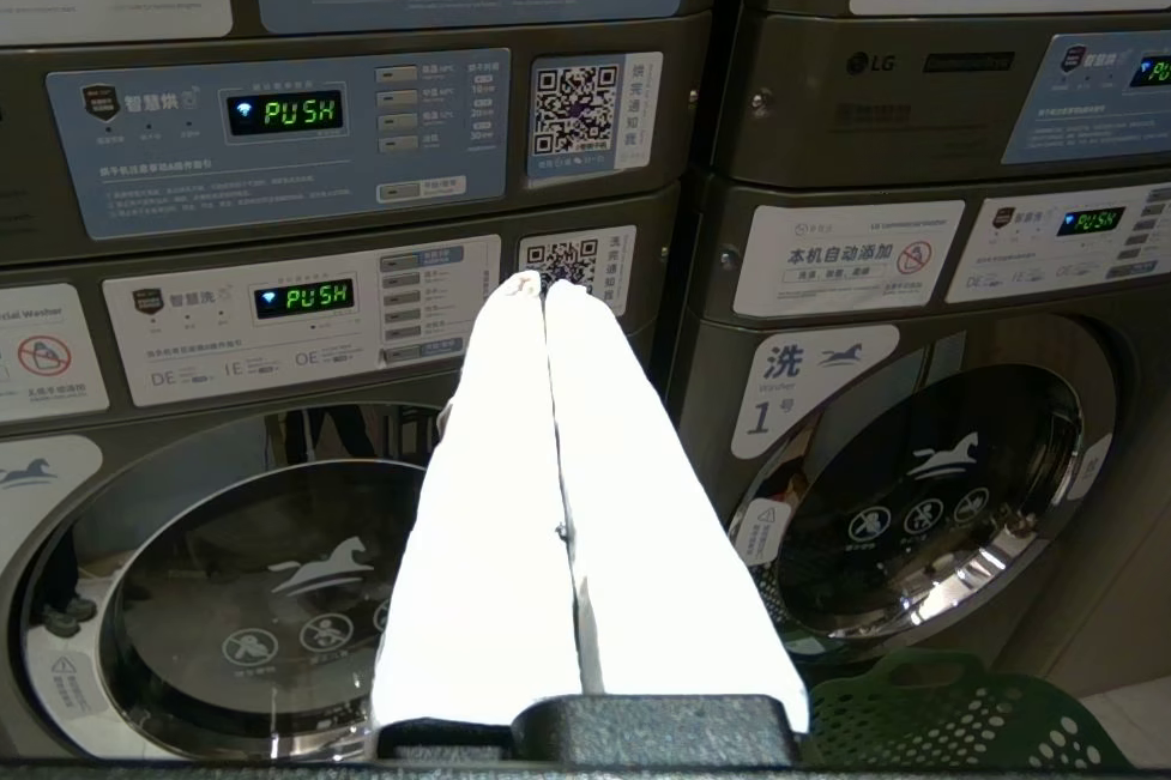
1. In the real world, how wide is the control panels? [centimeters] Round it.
I'd put it at 10cm.
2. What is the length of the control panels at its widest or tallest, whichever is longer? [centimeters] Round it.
Around 28cm, longest side.
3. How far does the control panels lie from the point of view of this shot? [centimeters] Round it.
Looks like 50cm.
